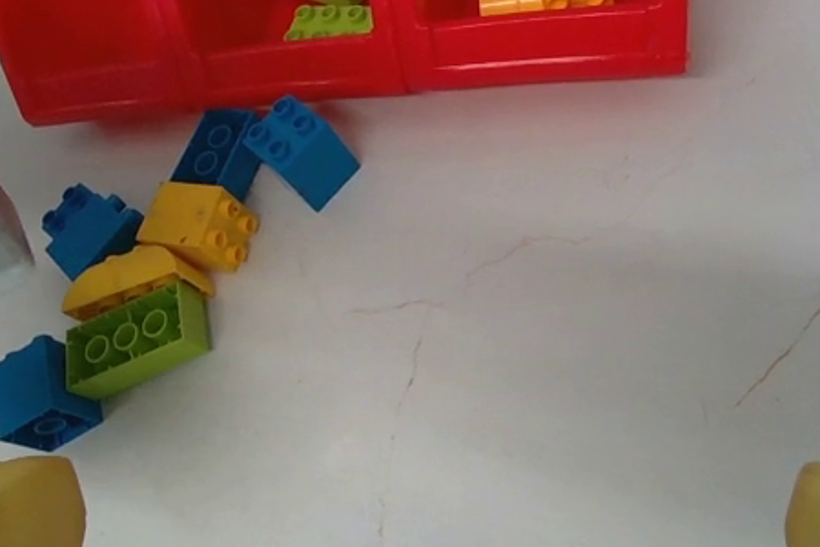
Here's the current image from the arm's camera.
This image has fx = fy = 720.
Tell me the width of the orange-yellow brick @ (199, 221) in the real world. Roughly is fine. 48 mm
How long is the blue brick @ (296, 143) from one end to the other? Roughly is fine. 47 mm
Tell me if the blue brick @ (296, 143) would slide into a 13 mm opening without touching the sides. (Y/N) N
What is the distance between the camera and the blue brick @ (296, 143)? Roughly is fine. 322 mm
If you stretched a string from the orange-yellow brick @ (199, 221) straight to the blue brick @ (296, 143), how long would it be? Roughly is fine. 58 mm
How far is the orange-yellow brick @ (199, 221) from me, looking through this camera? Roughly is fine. 329 mm
